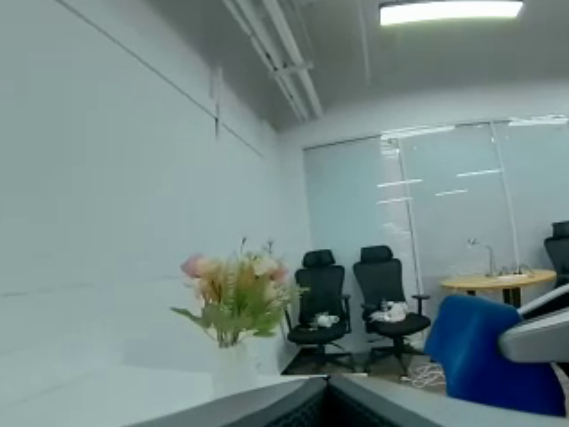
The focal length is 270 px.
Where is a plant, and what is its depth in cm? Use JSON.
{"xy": [236, 300], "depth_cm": 37.5}
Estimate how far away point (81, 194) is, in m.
0.80
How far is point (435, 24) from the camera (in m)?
2.38
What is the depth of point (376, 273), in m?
2.65
